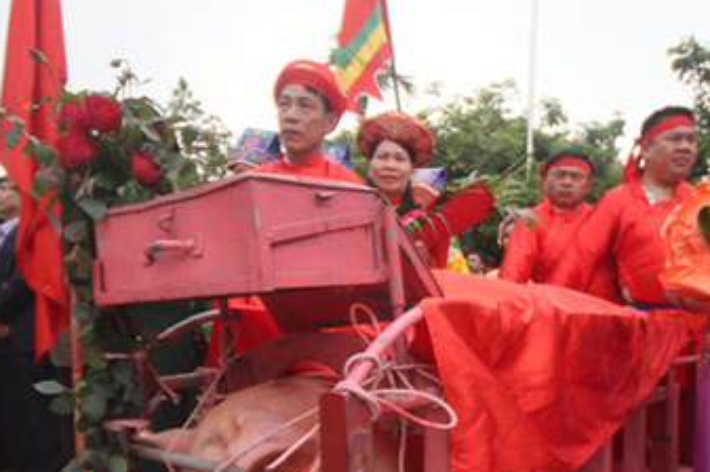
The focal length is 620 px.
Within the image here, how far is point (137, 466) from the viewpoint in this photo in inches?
82.1

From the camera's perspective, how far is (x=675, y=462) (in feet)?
9.07

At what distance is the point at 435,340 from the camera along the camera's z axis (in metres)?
1.51

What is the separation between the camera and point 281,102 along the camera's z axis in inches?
120

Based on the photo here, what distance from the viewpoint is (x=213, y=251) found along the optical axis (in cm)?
151

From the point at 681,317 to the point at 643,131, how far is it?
5.56 ft

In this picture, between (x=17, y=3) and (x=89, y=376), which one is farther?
(x=17, y=3)

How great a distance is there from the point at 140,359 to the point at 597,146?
18.2 meters

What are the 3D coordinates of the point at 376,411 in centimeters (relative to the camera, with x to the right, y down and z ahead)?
(5, 40, 135)

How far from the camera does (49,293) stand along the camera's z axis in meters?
3.13

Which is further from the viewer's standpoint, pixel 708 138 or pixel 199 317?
pixel 708 138

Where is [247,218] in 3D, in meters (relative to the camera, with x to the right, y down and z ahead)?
(-0.25, -0.03, 1.43)

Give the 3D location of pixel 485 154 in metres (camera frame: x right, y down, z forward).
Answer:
(3.13, -1.86, 15.61)

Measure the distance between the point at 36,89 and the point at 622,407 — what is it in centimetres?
305

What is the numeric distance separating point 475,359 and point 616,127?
63.7ft

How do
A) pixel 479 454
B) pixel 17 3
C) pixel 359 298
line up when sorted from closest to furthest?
pixel 479 454, pixel 359 298, pixel 17 3

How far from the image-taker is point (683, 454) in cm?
344

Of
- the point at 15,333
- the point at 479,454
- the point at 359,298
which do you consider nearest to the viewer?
the point at 479,454

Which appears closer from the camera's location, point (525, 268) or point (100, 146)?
point (100, 146)

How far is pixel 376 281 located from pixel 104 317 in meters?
1.16

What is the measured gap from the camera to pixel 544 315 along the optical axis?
1782 mm

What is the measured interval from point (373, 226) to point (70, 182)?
1177 millimetres

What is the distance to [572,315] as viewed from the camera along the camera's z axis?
6.18 ft
